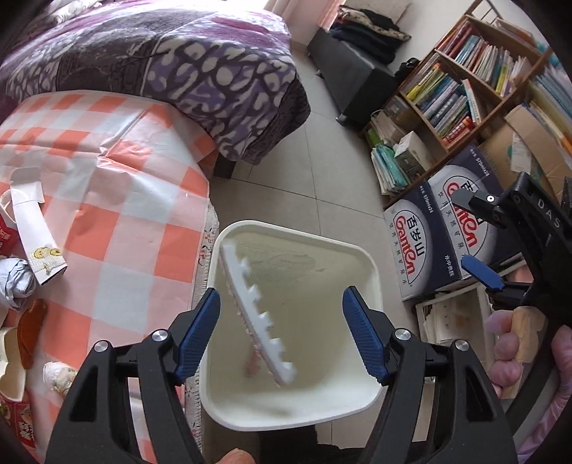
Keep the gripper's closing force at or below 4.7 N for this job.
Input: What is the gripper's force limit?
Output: 4.7 N
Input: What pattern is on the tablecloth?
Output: Orange and white checks
Input: Check whether the orange-checked cloth at 118,221 lies at a greater depth than the white square trash bin at 372,271. (Y/N)
Output: N
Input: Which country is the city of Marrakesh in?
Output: Morocco
Input: what's the real distance the orange-checked cloth at 118,221 to the purple bed at 172,71
(Unit: cm)
Output: 29.7 cm
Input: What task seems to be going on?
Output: Putting items into a white bin
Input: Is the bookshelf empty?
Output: No, it holds many books.
